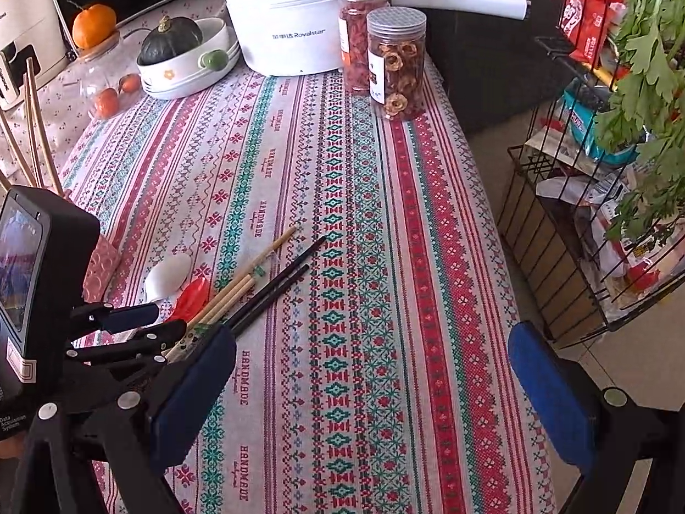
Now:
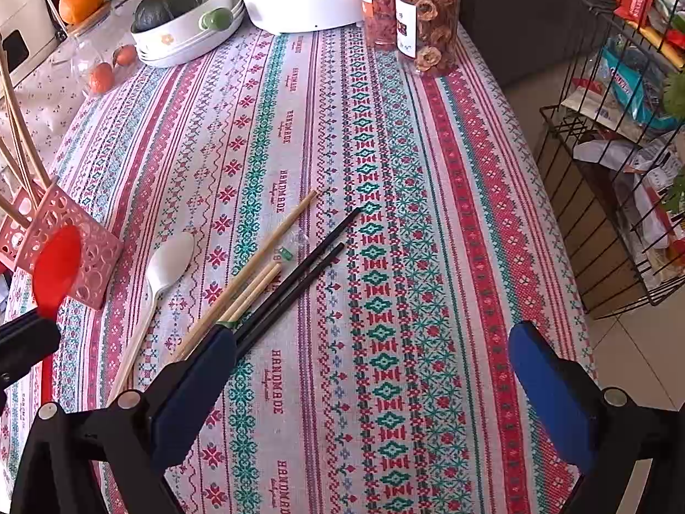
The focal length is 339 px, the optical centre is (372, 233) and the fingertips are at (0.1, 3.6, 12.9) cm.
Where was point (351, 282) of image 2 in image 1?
[312, 297]
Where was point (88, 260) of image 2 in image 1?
[90, 266]
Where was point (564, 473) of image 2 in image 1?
[498, 475]
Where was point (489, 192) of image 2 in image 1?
[438, 224]
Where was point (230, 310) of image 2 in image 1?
[209, 315]
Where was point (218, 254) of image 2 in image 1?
[203, 269]
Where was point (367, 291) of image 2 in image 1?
[325, 305]
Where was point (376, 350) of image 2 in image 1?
[329, 355]
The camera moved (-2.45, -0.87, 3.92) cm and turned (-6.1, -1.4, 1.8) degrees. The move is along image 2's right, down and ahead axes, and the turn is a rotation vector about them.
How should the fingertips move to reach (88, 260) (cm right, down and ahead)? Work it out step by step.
Match in image 1: (90, 266)
Lens distortion: too large to triangulate
Depth: about 20.4 cm
Right of the camera: about -23.2 cm
Down from the camera: about 2.2 cm
From the fingertips = (right, down, depth) - fingertips = (-23.2, 2.2, 20.4) - (0.1, 3.6, 12.9) = (-23.3, -1.4, 7.5) cm
Between the fingers? no
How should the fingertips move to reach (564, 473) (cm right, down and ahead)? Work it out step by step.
Match in image 1: (498, 475)
Lens distortion: too large to triangulate
Depth: about 13.9 cm
Right of the camera: about 11.4 cm
Down from the camera: about 14.3 cm
From the fingertips = (right, down, depth) - fingertips = (11.4, 14.3, 13.9) - (0.1, 3.6, 12.9) = (11.3, 10.7, 1.0) cm
Between the fingers? no
